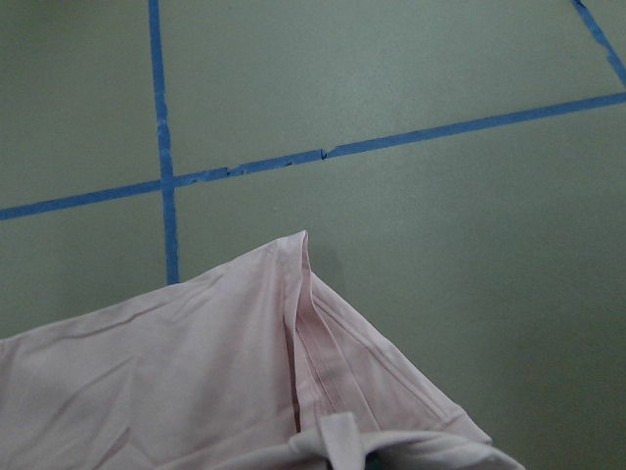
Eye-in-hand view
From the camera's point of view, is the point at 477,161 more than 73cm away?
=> nope
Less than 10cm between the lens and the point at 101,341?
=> nope
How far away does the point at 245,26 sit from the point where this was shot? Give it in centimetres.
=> approx. 42.4cm
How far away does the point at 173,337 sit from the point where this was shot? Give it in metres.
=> approx. 0.302m
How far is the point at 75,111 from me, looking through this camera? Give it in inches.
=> approx. 15.2in
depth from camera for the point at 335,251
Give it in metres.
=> approx. 0.325m
